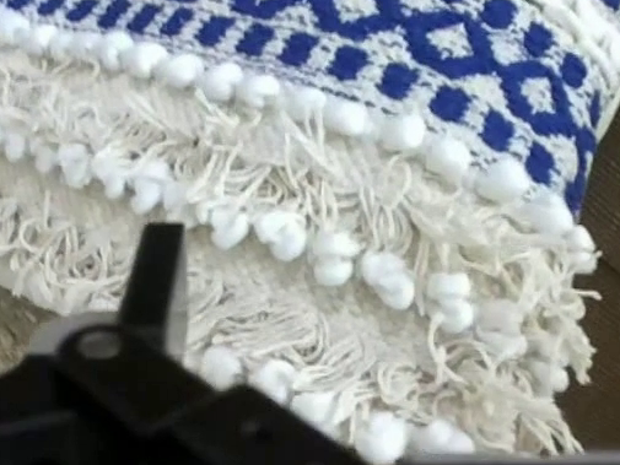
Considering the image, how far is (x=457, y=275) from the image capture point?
1.017ft

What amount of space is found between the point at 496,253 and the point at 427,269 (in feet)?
0.084

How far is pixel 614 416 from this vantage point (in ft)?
1.918

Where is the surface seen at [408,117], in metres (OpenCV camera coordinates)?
(0.034, -0.041, 0.315)

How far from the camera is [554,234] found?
0.326 metres

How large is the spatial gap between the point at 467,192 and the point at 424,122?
29 millimetres

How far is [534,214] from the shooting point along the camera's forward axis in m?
0.324

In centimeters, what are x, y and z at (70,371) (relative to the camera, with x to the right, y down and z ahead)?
(-2.9, 1.7, 11.0)

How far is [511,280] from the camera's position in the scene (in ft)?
1.035

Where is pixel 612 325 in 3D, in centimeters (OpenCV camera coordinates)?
(18.3, 5.6, 56.8)

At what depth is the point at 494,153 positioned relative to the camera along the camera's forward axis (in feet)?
1.075

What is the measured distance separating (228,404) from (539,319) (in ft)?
0.788

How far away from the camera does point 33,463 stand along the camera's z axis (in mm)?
114

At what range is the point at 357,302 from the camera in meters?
0.303

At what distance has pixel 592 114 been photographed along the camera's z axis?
37.0 centimetres
